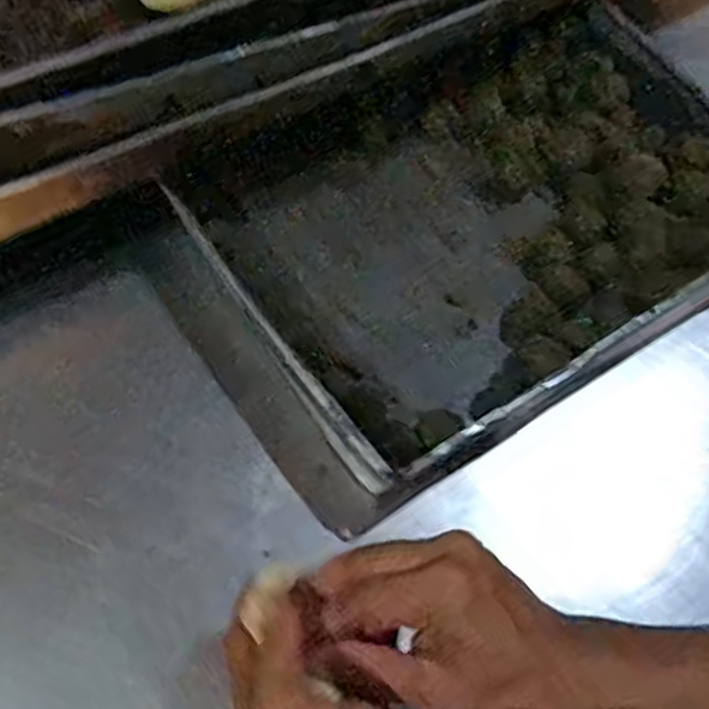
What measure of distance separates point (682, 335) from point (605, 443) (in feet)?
0.308

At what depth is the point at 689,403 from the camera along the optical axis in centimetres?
59.1

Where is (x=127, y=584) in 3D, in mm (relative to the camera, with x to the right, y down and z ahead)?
(-141, 141, 488)

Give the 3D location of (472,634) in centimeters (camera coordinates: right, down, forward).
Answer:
(4.7, 11.6, 35.1)

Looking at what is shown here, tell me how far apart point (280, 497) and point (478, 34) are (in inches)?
15.16

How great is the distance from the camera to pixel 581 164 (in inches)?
23.80

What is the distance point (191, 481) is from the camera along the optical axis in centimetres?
51.9

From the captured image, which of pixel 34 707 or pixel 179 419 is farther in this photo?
pixel 179 419

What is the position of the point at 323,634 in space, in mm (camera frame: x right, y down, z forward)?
(-16, 124, 367)

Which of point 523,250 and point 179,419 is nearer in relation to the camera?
point 179,419

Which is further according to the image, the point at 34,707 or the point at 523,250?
the point at 523,250

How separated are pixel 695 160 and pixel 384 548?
14.59 inches

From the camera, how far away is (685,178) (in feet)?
1.897

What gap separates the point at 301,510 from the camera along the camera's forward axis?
1.698ft

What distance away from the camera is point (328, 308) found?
576mm

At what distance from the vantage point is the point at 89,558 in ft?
1.612

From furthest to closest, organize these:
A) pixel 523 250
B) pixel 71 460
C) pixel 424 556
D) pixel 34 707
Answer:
pixel 523 250
pixel 71 460
pixel 34 707
pixel 424 556

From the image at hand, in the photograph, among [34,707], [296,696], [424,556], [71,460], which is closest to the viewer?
[296,696]

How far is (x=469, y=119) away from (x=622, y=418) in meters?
0.251

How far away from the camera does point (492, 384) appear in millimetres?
560

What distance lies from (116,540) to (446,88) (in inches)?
16.37

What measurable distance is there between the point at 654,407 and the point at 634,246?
116mm

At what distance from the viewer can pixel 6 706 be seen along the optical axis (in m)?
0.459
